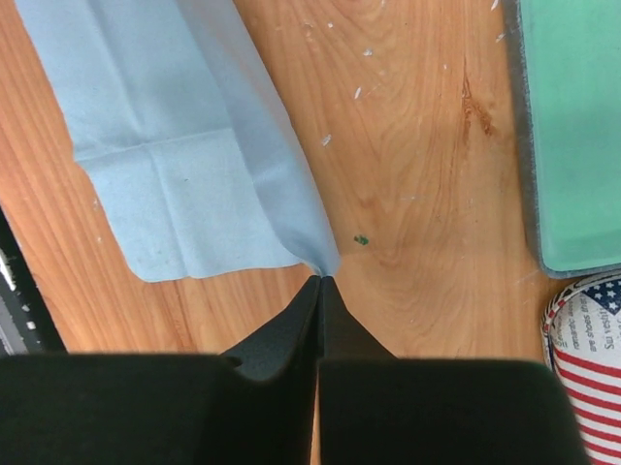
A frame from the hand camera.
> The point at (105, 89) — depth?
Roughly 163 millimetres.
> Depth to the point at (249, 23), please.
Roughly 149 millimetres.
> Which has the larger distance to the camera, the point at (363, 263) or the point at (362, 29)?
The point at (363, 263).
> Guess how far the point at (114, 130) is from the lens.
Roughly 168 millimetres.
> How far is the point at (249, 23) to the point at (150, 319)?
Roughly 139 millimetres.
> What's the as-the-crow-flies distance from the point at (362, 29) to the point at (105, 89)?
Roughly 99 millimetres.
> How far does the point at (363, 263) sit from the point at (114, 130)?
Roughly 114 millimetres.
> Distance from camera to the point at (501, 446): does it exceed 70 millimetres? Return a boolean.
False
